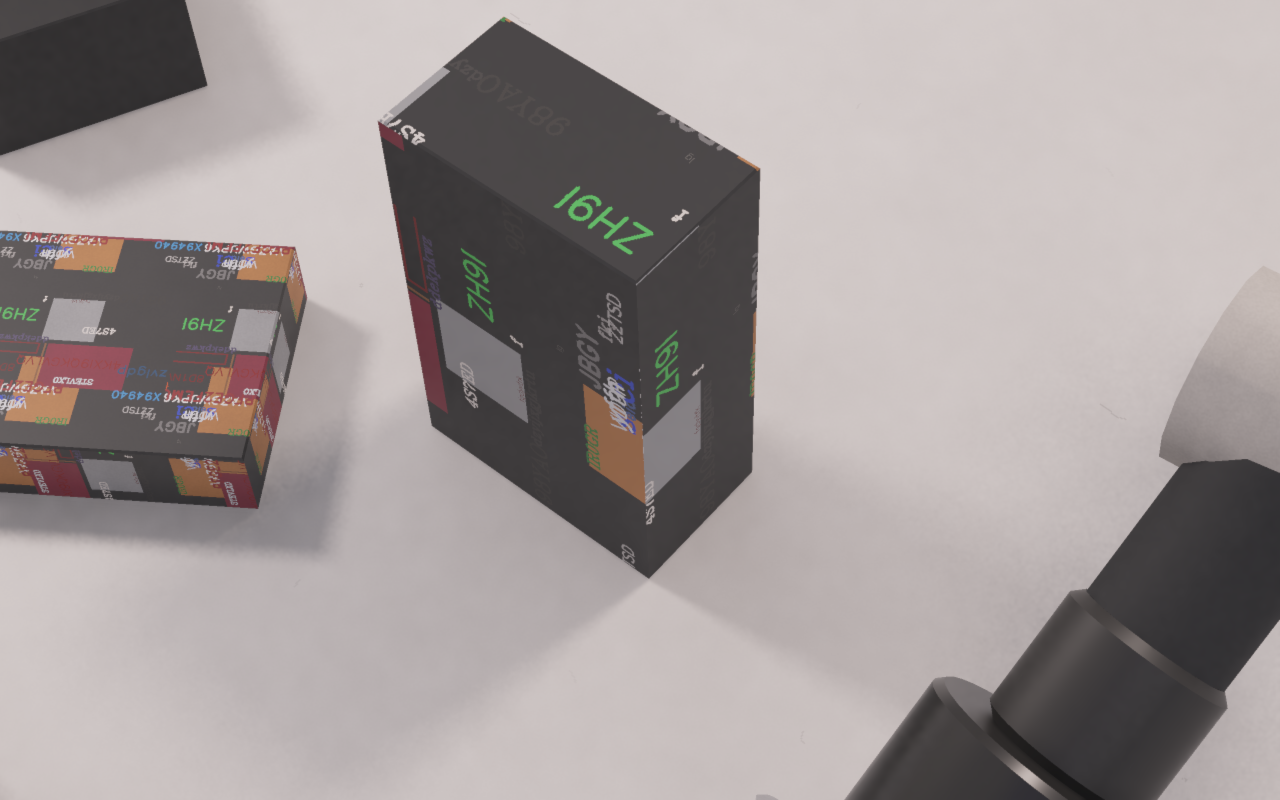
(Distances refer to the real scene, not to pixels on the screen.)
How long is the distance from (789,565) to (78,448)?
25.6 centimetres

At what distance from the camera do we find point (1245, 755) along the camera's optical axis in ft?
2.40

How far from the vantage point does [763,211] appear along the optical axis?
2.879 ft

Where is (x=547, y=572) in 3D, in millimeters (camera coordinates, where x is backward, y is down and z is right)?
(-780, 61, -33)

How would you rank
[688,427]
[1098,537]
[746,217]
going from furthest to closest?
1. [1098,537]
2. [688,427]
3. [746,217]

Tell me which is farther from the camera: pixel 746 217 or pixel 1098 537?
pixel 1098 537

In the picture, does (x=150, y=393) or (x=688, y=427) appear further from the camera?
(x=150, y=393)

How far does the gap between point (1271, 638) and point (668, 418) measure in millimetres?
227

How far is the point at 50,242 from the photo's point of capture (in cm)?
83.5

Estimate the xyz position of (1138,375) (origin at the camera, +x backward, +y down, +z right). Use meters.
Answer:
(-0.825, -0.009, 0.188)

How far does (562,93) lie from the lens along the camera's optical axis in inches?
27.11

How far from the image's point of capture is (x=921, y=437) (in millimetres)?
811

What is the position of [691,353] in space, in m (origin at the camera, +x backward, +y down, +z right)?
(-0.701, -0.015, 0.016)

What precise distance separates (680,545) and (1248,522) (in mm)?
284

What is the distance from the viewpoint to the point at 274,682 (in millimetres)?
757

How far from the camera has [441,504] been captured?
79.9 centimetres

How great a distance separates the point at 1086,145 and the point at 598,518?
0.27 metres

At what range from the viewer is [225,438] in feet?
2.56

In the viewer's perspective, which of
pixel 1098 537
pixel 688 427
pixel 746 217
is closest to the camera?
pixel 746 217

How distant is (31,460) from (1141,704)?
0.42 meters

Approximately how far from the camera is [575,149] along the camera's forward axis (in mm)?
674

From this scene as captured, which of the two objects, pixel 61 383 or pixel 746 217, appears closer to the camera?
pixel 746 217

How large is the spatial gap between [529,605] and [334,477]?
92mm
